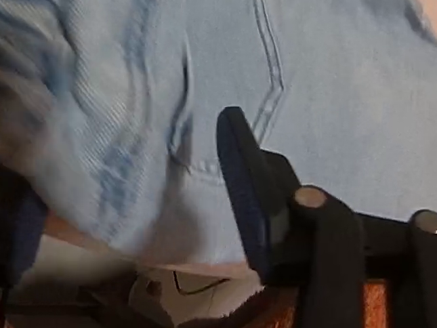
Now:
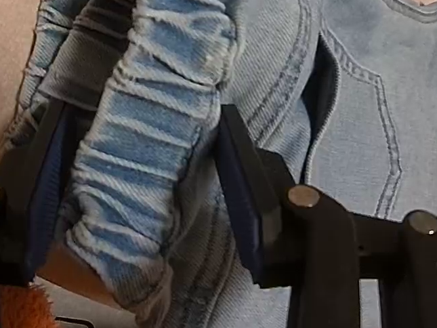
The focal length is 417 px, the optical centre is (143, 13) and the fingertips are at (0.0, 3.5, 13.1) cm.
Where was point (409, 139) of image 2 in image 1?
[297, 58]
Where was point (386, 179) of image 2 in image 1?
[265, 94]
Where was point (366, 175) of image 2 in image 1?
[239, 86]
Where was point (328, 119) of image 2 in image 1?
[191, 25]
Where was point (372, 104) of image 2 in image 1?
[248, 17]
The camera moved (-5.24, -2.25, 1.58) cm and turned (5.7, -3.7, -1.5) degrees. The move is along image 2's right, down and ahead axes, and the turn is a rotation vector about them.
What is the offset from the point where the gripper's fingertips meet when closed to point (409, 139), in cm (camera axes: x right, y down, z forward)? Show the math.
Match in image 1: (297, 58)
Lens distortion: too large to triangulate
Depth ≈ 19.2 cm
Right of the camera ≈ 15.0 cm
Down from the camera ≈ 7.1 cm
From the fingertips = (right, down, depth) − fingertips = (15.0, 7.1, 19.2) − (0.0, 3.5, 13.1) = (15.0, 3.6, 6.1) cm
Would closing now pinch that exact spot? no
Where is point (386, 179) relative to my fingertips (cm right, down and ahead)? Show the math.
Match in image 1: (265, 94)
Lens distortion: too large to triangulate
Depth ≈ 17.2 cm
Right of the camera ≈ 12.3 cm
Down from the camera ≈ 8.4 cm
From the fingertips = (right, down, depth) − fingertips = (12.3, 8.4, 17.2) − (0.0, 3.5, 13.1) = (12.3, 4.9, 4.1) cm
Would closing now pinch that exact spot? no
